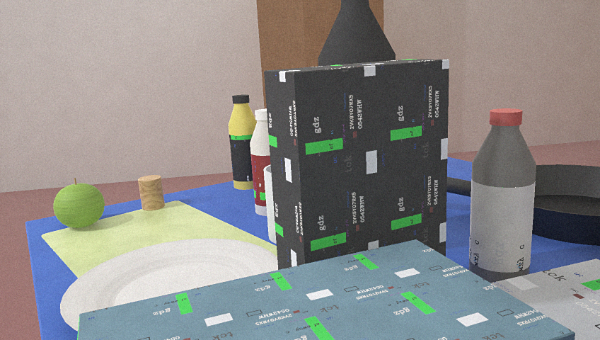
Seen from the camera, of the cylinder at 151,193 and the box at 358,156 the further one is the cylinder.
From the camera, point 25,333 is more distant than point 505,210 by 115 cm.
The scene depth at the bottle at 241,141 is 87 cm.
Of point 502,230 and point 321,332, the shallower in depth is point 321,332.
Measured from the camera, point 269,234 is 65 cm away.
Behind point 409,184, at a greater camera distance, sits point 563,207, by 27 cm.
The actual distance between the cylinder at 151,193 and the bottle at 241,141 is close to 18 cm.
